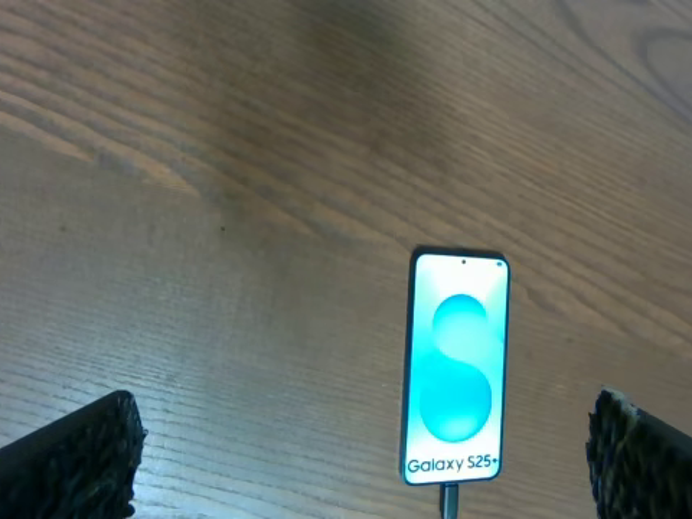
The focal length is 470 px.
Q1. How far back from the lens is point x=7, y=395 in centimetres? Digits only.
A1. 26.0

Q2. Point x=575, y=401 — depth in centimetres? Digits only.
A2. 35.1

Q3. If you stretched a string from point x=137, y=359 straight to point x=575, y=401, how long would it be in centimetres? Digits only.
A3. 31.2

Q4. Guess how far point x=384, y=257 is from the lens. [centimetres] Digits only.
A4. 31.6

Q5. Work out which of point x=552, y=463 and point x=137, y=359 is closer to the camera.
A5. point x=137, y=359

